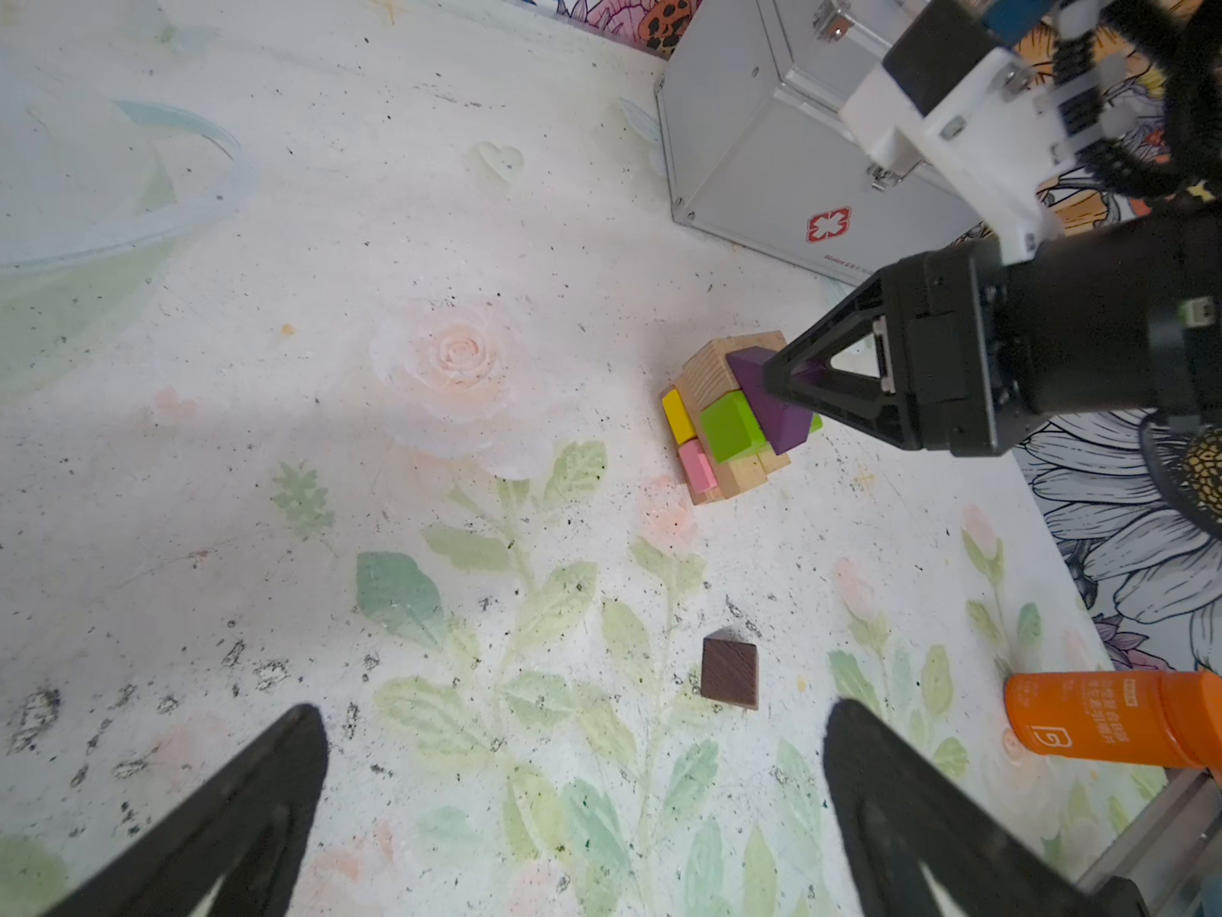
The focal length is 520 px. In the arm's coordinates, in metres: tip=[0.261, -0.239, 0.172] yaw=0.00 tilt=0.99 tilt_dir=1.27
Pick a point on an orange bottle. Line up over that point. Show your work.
Orange bottle: at (1125, 719)
Spot straight below the gripper: (420, 725)
Gap right in the image ≈ 0.429 m
Gap up in the image ≈ -0.001 m
Image right, in the arm's axes = (cos(yaw), sin(yaw)) = (cos(0.00), sin(0.00)) = (1.000, 0.000)
Image up, in the arm's axes = (-sin(yaw), cos(yaw)) = (0.000, 1.000)
Move = gap right · image right + gap up · image up = 0.429 · (1.000, 0.000) + (-0.001) · (0.000, 1.000) = (0.429, -0.001) m
New position = tip + move = (0.261, -0.239) + (0.429, -0.001) = (0.690, -0.240) m
Length of the move = √(0.429² + (-0.001)²) = 0.429 m
Lined up before moving (within 0.02 m)? 0.429 ≥ 0.02, so no
